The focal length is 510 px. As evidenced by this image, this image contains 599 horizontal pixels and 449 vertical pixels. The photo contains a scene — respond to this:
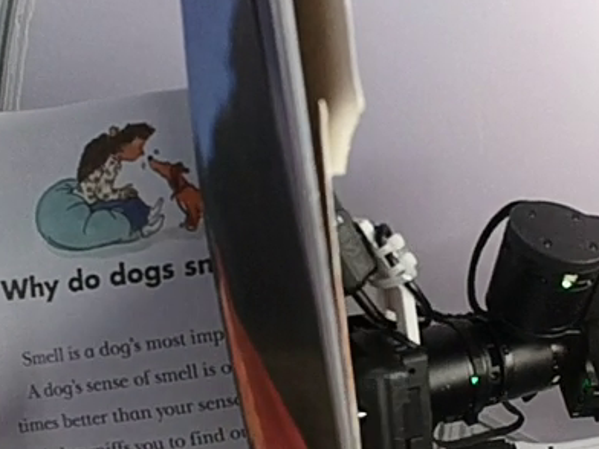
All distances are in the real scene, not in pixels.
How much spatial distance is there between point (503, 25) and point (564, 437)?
0.537 meters

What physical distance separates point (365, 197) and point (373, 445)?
1.220 ft

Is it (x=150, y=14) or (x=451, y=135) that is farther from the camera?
(x=150, y=14)

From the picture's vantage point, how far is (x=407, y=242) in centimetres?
56.4

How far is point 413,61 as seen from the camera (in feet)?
1.571

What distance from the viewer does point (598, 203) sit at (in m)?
0.470

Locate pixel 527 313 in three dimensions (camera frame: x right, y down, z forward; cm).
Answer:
(11.9, 4.6, 24.8)

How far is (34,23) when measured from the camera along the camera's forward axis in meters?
0.599

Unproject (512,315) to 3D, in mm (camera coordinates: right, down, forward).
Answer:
(114, 47, 255)

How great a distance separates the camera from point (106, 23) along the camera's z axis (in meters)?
0.565

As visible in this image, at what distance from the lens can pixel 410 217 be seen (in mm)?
551

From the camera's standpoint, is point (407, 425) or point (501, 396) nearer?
point (407, 425)

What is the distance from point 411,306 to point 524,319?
6.3 cm

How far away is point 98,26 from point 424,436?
1.886 feet

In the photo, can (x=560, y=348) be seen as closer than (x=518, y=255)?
No

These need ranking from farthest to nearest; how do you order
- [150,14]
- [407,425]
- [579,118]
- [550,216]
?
[150,14] > [579,118] > [550,216] > [407,425]

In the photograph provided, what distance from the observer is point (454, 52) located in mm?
462

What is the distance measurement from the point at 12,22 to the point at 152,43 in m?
0.231

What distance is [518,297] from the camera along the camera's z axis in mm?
246

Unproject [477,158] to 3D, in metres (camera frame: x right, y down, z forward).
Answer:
(0.179, -0.070, 0.499)

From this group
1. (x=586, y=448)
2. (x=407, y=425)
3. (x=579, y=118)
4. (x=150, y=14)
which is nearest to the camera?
(x=407, y=425)

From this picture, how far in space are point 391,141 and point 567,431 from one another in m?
0.458

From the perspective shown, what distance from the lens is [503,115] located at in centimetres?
47.1
